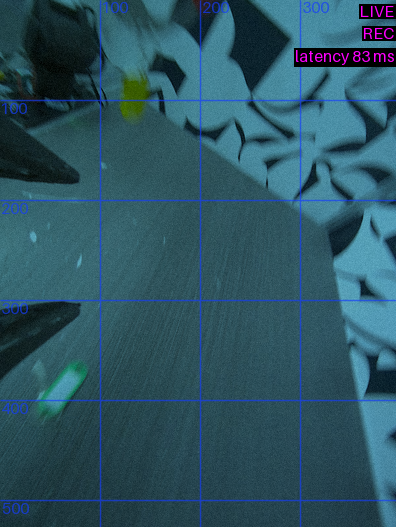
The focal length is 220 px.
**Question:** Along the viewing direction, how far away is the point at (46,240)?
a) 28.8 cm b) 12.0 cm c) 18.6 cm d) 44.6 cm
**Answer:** a) 28.8 cm

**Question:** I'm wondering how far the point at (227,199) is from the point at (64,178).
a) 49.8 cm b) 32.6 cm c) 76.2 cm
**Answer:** a) 49.8 cm

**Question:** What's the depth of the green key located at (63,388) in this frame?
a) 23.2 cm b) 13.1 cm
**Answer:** a) 23.2 cm

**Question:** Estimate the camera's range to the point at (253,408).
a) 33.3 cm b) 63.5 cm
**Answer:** a) 33.3 cm

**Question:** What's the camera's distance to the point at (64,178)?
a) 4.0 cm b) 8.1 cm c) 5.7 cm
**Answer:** b) 8.1 cm

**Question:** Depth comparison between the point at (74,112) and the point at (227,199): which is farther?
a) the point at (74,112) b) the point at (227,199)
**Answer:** b) the point at (227,199)

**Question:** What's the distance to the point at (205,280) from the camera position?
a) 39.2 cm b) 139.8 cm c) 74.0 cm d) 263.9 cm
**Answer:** a) 39.2 cm

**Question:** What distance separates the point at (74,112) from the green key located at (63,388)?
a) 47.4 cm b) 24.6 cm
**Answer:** a) 47.4 cm

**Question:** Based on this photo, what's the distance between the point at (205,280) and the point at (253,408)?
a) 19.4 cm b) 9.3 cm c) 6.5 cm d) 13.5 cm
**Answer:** a) 19.4 cm

